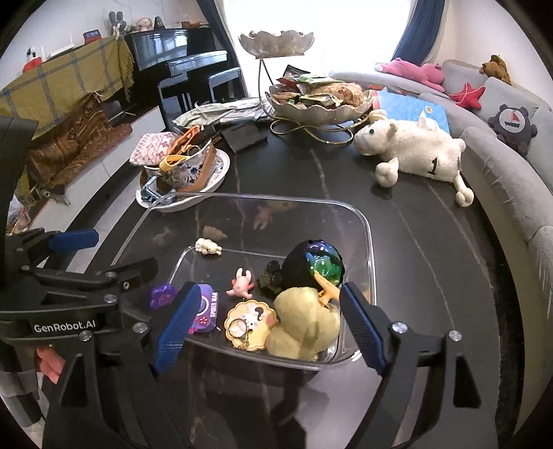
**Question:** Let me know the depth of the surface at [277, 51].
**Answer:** 0.361 m

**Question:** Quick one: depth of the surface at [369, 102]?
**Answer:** 0.412 m

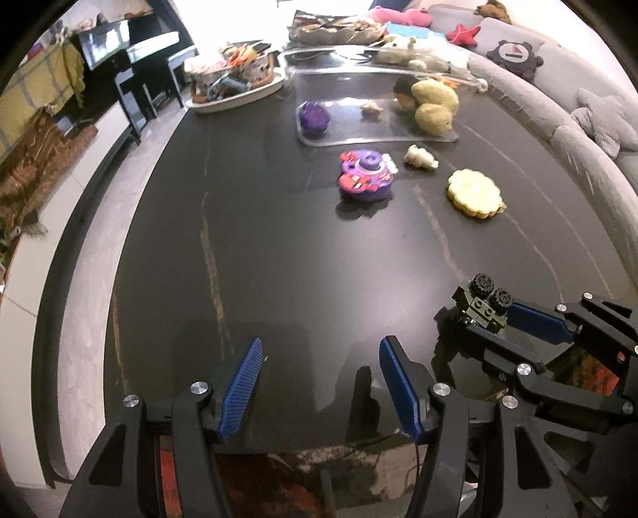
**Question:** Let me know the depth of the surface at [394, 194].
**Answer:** 0.208 m

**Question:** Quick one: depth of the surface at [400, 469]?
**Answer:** 0.399 m

